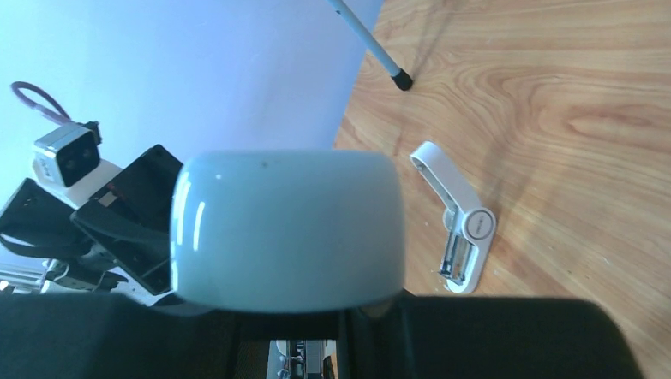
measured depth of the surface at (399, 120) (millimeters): 475
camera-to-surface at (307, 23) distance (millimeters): 739
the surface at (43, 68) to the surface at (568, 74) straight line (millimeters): 876
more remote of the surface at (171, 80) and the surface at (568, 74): surface at (171, 80)
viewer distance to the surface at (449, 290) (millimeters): 292
